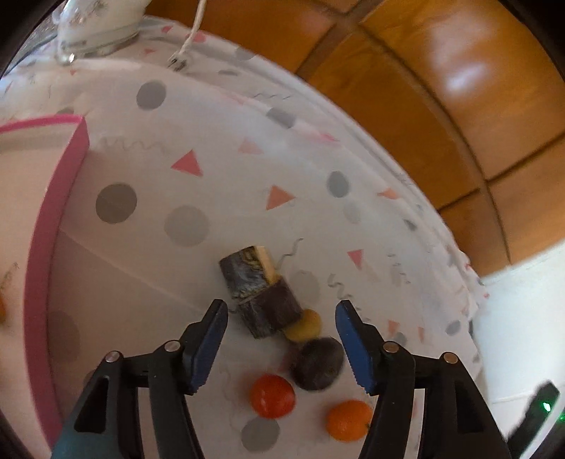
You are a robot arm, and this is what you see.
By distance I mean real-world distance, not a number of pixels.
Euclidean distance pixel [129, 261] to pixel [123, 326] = 4 cm.
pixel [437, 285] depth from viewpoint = 29 cm.
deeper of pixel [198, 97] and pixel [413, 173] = Pixel [413, 173].
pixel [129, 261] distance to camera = 11 cm.
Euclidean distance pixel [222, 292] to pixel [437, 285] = 34 cm.
